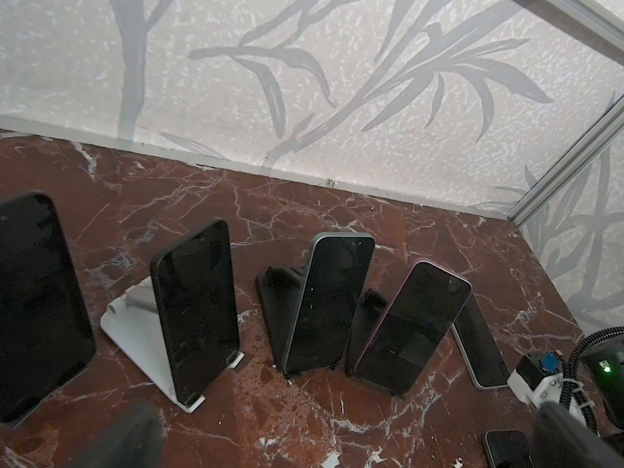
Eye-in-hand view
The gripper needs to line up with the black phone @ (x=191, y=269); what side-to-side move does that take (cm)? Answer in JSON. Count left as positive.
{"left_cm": 11.7}

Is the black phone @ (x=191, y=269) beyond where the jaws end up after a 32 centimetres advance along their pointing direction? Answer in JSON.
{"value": false}

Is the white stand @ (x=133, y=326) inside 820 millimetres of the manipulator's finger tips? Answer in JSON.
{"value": true}

